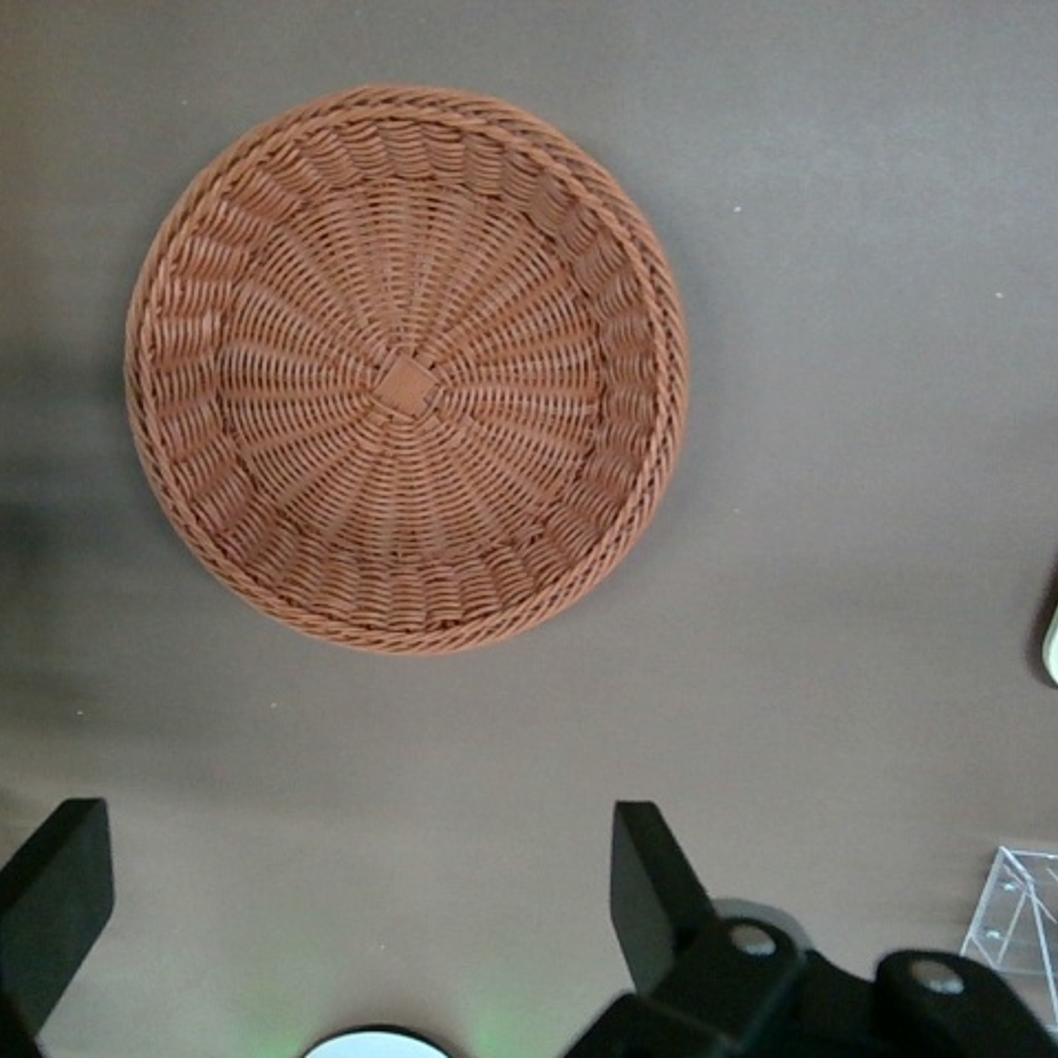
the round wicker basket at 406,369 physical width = 289 millimeters.
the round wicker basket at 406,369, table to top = 56 millimeters.
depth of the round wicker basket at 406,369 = 482 millimeters.
